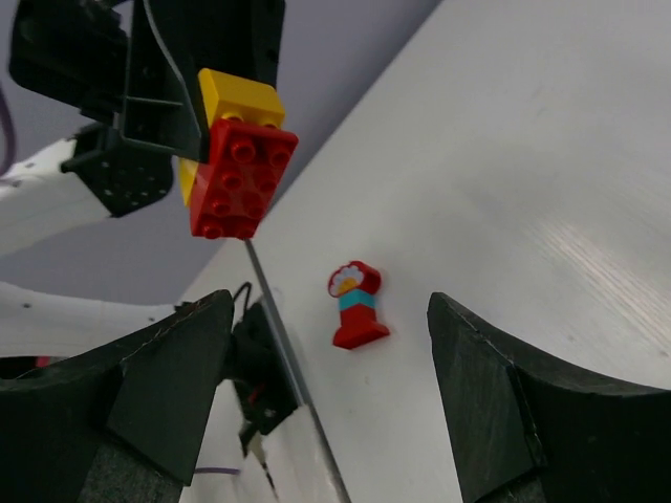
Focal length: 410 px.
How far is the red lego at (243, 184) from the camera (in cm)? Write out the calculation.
True size ≈ 3.5 cm
Edge pixels: (198, 169), (273, 194)
Apparent size = √((273 − 198)² + (194 − 169)²) = 79 px
Distance from the camera = focal length × true size / apparent size = 410 × 3.5 / 79 = 18.2 cm
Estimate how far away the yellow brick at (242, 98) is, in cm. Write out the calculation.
True size ≈ 3.3 cm
Edge pixels: (204, 97), (279, 99)
Apparent size = √((279 − 204)² + (99 − 97)²) = 75 px
Distance from the camera = focal length × true size / apparent size = 410 × 3.3 / 75 = 18.0 cm
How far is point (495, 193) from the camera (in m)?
0.448
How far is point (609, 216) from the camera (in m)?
0.360
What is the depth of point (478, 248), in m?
0.437
